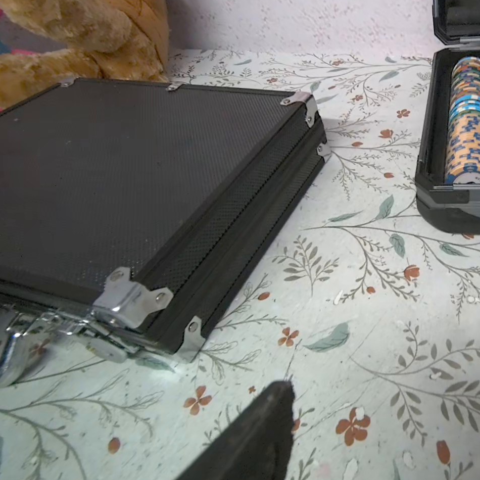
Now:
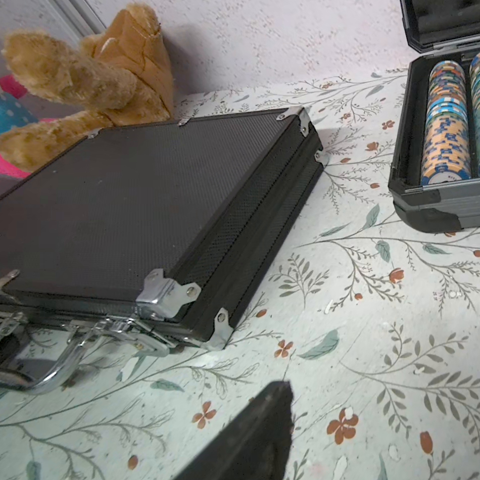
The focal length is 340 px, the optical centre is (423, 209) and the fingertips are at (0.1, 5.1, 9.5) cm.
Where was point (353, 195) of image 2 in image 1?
[365, 182]
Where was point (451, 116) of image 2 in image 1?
[479, 116]
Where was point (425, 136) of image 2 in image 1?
[449, 132]
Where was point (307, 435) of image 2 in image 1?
[314, 433]
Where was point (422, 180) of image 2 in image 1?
[446, 177]
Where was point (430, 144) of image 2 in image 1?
[457, 142]
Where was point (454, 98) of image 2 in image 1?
out of view
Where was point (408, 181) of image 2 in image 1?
[434, 177]
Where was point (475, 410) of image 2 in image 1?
out of view
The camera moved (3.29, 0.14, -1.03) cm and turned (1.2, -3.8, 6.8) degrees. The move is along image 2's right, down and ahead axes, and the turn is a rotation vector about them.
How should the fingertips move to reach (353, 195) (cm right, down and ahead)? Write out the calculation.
Match in image 1: (365, 182)
Lens distortion: small
With the camera's turn undone = (365, 182) rotated by (-1.2, 3.8, -6.8) degrees = (386, 195)
Parallax in x = 386 - 353 = 33 px
Pixels from centre = 386 - 423 = -37 px
Depth = (focal length * move right - pixels from centre * move ahead) / parallax = (340 * 3.29 - (-37) * (-1.03)) / 33 = (1118.6 - 38.11) / 33 = 1080.49 / 33 = 32.7 cm
Right of the camera = (x - centre x) * depth / focal length = (353 - 423) * 32.7 / 340 = -6.7 cm
Down from the camera = (y - centre y) * depth / focal length = (195 - 209) * 32.7 / 340 = -1.3 cm
Offset = (right, down, depth) - fingertips = (-6.7, -1.3, 32.7) - (0.1, 5.1, 9.5) = (-6.8, -6.4, 23.2) cm
If I closed now, would that point be between the fingertips? no
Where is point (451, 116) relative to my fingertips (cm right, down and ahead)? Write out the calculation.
Match in image 1: (479, 116)
Lens distortion: small
With the camera's turn undone = (479, 116) rotated by (-1.2, 3.8, -6.8) degrees = (491, 115)
Parallax in x = 491 - 451 = 40 px
Pixels from centre = 491 - 423 = 68 px
Depth = (focal length * move right - pixels from centre * move ahead) / parallax = (340 * 3.29 - 68 * (-1.03)) / 40 = (1118.6 - (-70.04)) / 40 = 1188.64 / 40 = 29.7 cm
Right of the camera ~ 2.5 cm
Down from the camera ~ -7.6 cm
Offset = (right, down, depth) - fingertips = (2.5, -7.6, 29.7) - (0.1, 5.1, 9.5) = (2.4, -12.7, 20.2) cm
If I closed now, would that point be between the fingertips? no
